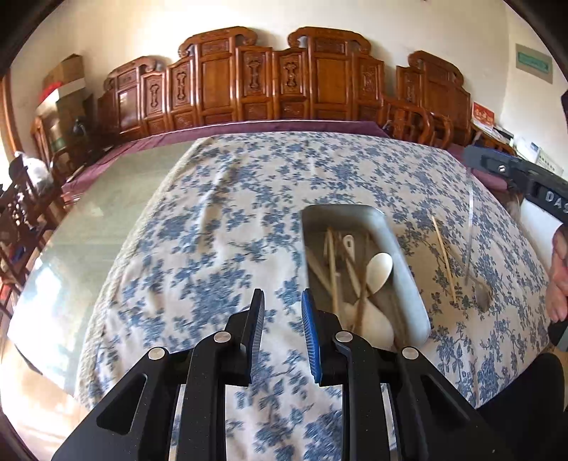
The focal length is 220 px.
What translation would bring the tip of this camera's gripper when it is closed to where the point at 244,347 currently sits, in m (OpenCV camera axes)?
(-0.015, 0.006, -0.054)

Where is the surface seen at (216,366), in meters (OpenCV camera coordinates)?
(-0.023, 0.043, 0.064)

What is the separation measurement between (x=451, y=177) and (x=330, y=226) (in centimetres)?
50.9

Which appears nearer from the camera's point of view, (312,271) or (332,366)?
(332,366)

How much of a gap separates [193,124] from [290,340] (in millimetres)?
1439

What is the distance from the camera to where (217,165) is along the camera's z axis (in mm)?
509

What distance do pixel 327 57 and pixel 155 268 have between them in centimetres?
141.5

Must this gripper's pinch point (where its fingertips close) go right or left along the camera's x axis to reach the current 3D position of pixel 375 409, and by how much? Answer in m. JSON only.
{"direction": "right", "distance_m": 0.025}

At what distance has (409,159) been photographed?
562 mm

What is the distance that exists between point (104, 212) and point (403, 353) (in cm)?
59.7

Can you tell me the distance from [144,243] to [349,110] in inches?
52.47

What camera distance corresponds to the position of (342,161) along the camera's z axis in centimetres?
51.7

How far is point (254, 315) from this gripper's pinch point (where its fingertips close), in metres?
0.04

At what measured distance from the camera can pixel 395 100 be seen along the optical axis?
92.7 centimetres

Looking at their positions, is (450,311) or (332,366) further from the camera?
(450,311)

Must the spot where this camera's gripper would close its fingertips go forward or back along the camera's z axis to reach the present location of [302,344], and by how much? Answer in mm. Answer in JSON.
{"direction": "forward", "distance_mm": 89}

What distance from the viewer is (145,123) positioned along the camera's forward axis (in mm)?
1152

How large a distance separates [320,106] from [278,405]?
1.41 metres

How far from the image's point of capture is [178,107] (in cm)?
112.0

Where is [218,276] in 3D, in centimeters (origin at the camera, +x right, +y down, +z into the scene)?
(-8.7, 4.7, 28.2)

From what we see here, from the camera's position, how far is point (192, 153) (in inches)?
22.52

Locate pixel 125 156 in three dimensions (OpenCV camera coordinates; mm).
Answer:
(-635, -340, 658)

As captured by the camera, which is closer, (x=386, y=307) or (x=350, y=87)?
(x=386, y=307)

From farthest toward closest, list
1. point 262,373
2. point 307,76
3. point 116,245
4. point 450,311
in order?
point 307,76
point 116,245
point 450,311
point 262,373

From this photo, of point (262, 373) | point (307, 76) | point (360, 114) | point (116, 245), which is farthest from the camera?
point (360, 114)

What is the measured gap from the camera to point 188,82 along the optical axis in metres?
1.03

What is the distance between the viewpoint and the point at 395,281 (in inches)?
9.87
